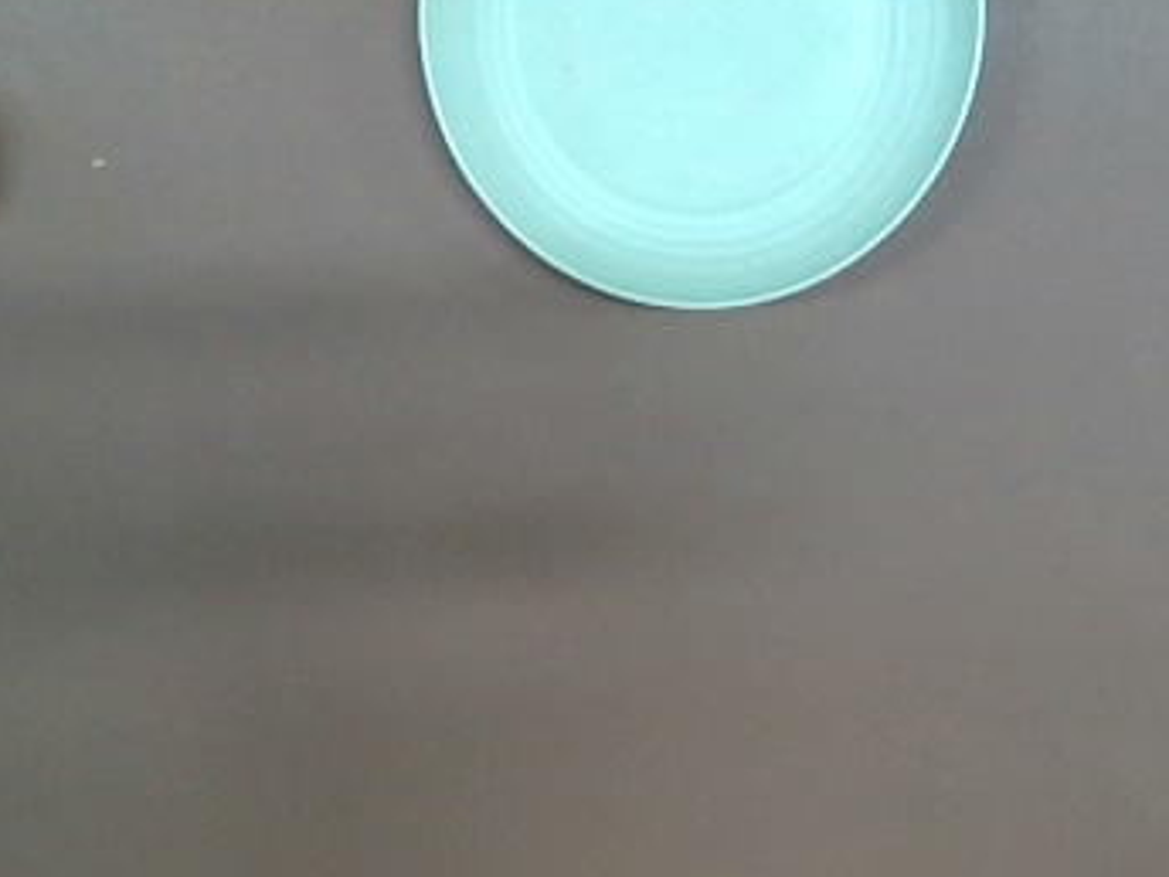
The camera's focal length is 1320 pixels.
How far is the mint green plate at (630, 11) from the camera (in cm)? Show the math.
Real size ≈ 22.2 cm
Edge pixels: (423, 11), (983, 11)
Size in the image = 983 − 423 = 560 px
Distance from the camera = focal length × real size / size in the image = 1320 × 22.2 / 560 = 52.3 cm
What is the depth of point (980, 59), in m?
0.532
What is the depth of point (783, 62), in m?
0.534
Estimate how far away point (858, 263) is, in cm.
55.5
